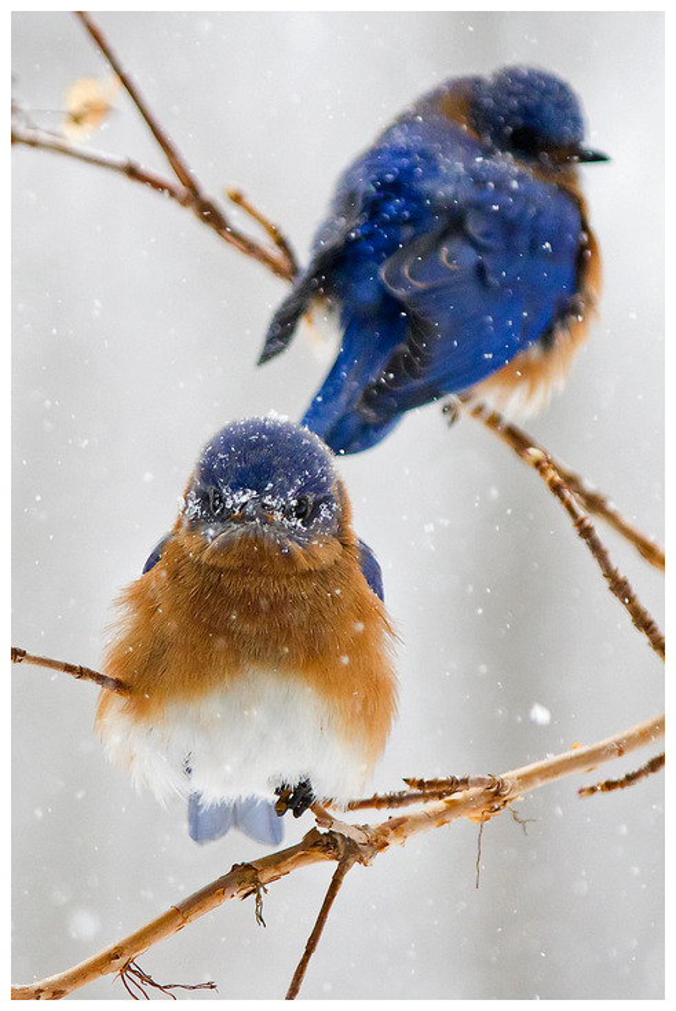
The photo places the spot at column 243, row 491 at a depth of 38.2 centimetres.
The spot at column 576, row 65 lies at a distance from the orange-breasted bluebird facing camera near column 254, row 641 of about 21.0 centimetres.
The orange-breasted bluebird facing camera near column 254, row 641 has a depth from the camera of 40.3 centimetres.
